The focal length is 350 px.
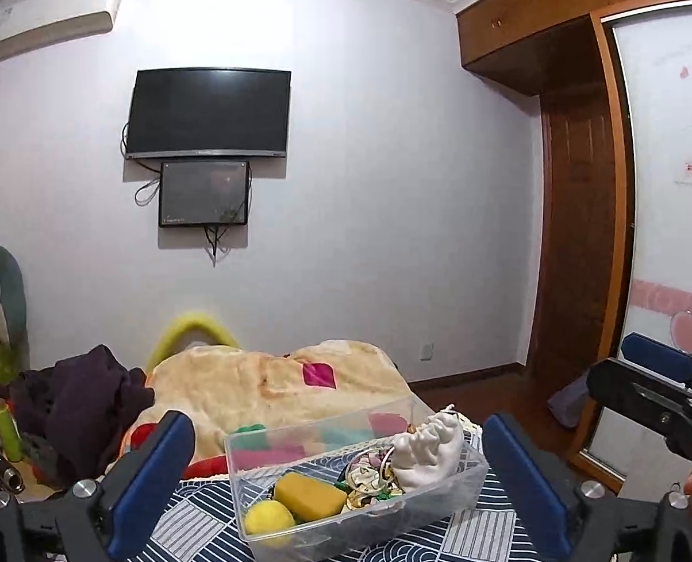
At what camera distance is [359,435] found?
431 millimetres

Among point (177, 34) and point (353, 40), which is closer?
point (177, 34)

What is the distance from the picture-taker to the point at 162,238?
139.7cm

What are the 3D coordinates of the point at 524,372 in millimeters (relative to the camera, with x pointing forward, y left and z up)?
(2254, -1290, -628)

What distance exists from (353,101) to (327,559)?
1.794 metres

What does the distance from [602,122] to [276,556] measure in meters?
2.431

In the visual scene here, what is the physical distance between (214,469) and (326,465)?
8.09 inches

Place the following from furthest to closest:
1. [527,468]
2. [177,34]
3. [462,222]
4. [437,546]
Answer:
[462,222], [177,34], [437,546], [527,468]

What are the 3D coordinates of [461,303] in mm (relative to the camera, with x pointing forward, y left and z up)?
(2042, -691, -127)

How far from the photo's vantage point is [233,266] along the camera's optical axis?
1.536m

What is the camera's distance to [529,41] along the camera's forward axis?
4.381 ft

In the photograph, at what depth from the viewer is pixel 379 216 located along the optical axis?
1.762 m

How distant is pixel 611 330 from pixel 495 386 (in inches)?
45.47

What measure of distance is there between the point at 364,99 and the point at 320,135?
1.044 ft

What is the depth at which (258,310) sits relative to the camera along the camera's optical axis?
1.606 metres

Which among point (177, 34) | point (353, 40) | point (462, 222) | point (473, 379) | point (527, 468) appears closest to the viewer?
point (527, 468)

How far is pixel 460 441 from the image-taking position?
0.318m

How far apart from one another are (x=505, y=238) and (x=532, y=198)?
0.409 meters

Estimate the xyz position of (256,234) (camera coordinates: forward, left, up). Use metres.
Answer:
(1.554, 0.401, 0.213)

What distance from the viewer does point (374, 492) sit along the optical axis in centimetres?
29.0

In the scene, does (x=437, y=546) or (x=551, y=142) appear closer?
(x=437, y=546)

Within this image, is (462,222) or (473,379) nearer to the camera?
(462,222)

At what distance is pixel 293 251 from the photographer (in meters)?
1.628
